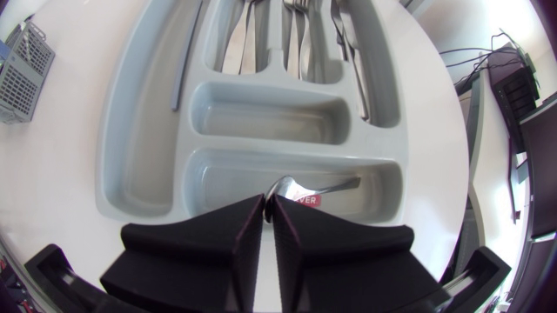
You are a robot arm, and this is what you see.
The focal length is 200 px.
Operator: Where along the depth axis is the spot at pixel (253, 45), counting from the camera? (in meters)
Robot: The depth of the spot at pixel (253, 45) is 0.201 m.
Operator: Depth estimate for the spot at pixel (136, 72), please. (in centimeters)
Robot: The distance from the camera to the spot at pixel (136, 72) is 16.0 cm.
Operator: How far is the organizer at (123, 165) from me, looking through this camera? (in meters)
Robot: From the viewpoint of this photo, the organizer at (123, 165) is 0.153 m away.
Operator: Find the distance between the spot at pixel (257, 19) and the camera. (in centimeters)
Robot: Relative to the camera, the spot at pixel (257, 19) sits at a depth of 21.0 cm.
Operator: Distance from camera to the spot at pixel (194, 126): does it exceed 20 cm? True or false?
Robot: false
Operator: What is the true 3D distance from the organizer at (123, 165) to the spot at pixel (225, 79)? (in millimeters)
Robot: A string stretched from the organizer at (123, 165) to the spot at pixel (225, 79) would measure 130 mm.
